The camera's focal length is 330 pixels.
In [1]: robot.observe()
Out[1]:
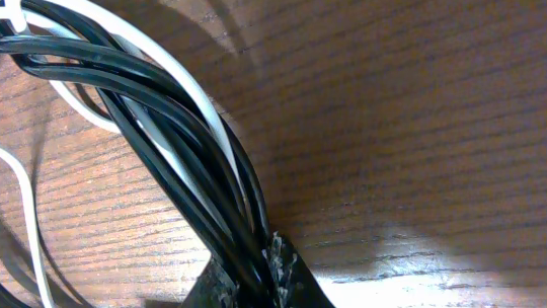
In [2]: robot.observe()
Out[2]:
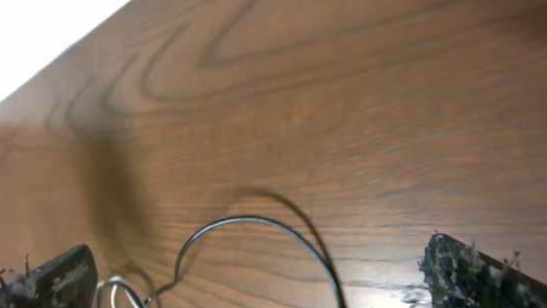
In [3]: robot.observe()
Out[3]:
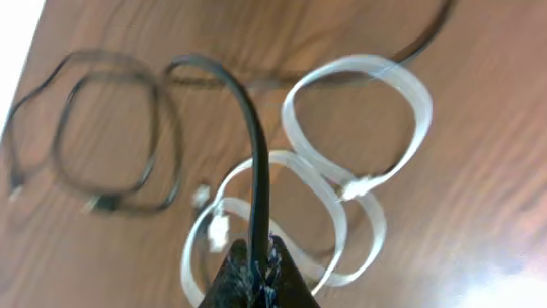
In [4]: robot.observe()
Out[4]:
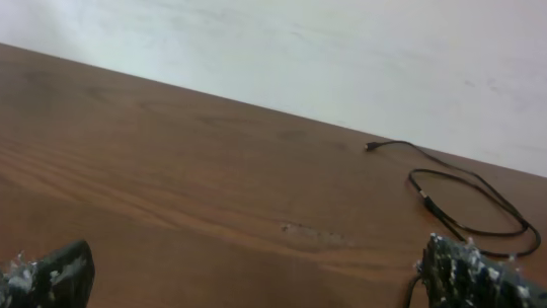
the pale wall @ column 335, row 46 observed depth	561 mm
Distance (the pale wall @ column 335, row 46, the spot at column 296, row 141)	176 mm
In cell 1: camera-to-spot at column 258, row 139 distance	90 mm
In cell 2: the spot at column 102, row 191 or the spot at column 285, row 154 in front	the spot at column 285, row 154
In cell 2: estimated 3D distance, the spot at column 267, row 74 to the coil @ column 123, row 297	350 mm
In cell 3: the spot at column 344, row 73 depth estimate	272 mm
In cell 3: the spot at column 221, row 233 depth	311 mm
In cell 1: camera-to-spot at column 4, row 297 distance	122 mm
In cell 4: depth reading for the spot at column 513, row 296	68 mm
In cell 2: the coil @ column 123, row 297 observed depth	416 mm
